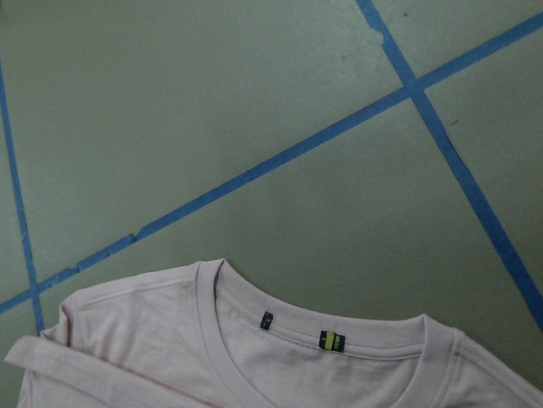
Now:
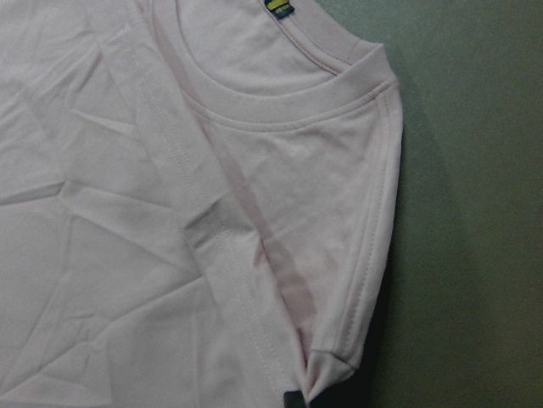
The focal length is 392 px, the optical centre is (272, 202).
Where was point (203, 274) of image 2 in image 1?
out of view
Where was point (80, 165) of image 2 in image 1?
out of view
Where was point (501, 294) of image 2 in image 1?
out of view
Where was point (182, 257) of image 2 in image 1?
out of view
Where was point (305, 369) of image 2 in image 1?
out of view
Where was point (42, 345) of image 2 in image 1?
out of view
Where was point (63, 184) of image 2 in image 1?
out of view
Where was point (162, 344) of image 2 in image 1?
out of view
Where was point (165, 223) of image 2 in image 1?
out of view
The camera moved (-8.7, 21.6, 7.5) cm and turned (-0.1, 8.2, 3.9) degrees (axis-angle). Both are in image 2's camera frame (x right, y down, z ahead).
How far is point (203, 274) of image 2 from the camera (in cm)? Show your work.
Same point in image 1: out of view, so can't triangulate
Depth ≈ 20.7 cm
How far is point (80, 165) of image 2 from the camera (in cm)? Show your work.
Same point in image 1: out of view, so can't triangulate
Depth ≈ 23.9 cm
